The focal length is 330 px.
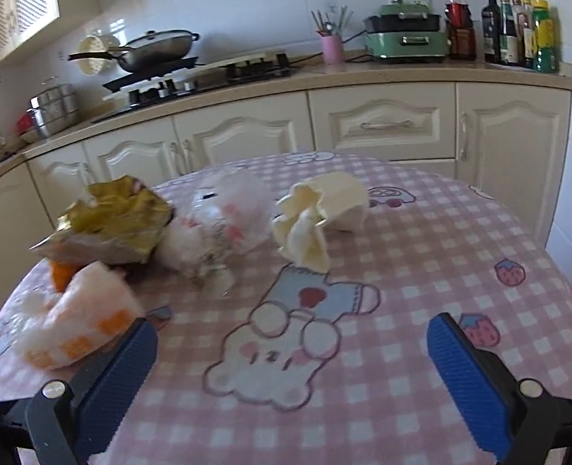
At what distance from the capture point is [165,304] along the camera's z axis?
0.255 meters

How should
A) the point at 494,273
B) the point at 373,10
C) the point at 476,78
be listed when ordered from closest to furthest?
the point at 494,273 < the point at 476,78 < the point at 373,10

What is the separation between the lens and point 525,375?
0.454ft

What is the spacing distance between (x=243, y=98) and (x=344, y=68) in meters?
0.317

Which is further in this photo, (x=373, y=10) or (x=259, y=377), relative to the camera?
(x=373, y=10)

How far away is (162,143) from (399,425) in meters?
1.003

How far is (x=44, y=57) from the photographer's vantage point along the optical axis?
136.0 centimetres

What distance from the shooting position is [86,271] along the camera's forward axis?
207mm

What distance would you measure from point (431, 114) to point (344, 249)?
2.275 feet

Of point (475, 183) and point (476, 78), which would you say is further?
point (475, 183)

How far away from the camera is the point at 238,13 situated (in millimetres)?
1181

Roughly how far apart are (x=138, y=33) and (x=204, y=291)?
1.569 meters

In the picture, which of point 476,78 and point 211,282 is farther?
point 476,78

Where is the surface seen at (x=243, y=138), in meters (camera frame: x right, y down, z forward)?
(-0.121, -0.267, 0.914)

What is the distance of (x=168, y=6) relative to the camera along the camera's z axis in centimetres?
119.0

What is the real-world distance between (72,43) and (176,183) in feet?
5.327

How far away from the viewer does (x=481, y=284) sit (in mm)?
208

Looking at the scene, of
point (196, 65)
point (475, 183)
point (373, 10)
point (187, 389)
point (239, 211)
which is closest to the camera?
point (187, 389)

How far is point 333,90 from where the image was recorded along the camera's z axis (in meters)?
0.801

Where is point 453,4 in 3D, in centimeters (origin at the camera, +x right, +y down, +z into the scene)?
(58.9, -80.4, 84.6)

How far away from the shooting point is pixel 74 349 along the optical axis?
0.193 meters

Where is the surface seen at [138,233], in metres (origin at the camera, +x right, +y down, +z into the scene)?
(-0.130, 0.001, 0.272)

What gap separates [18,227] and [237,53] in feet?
3.972
